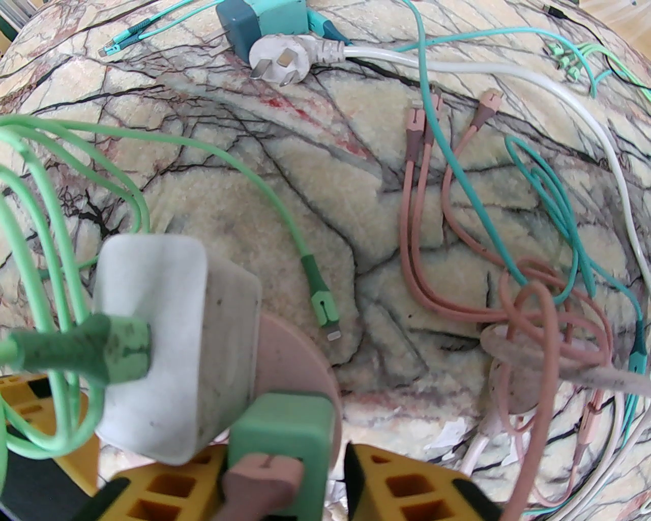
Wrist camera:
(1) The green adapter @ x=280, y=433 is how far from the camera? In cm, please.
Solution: about 6.9 cm
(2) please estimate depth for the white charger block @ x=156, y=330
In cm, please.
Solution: about 6.7 cm
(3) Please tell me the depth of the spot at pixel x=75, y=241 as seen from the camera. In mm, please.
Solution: about 174 mm
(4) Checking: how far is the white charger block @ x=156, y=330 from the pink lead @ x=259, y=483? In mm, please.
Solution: about 39 mm
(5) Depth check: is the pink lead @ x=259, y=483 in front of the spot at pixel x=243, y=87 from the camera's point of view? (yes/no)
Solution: yes
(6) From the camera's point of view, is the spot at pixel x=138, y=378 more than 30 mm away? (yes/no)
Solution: yes
